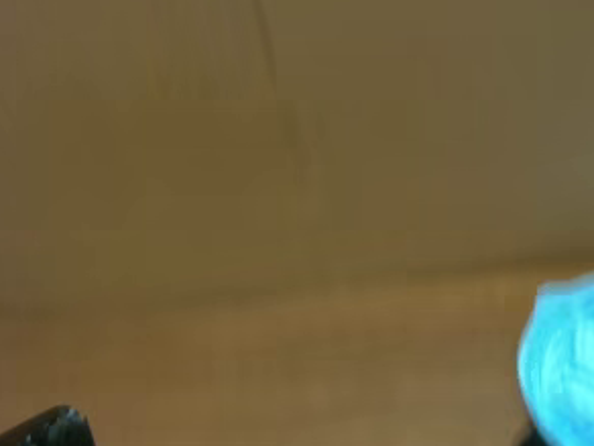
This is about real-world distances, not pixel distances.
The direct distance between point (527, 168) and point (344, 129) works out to 16.9 cm.
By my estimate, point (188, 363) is 64.4 cm from the camera.
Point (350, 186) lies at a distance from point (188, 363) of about 22.5 cm.
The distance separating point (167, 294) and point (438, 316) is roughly 29.3 cm.
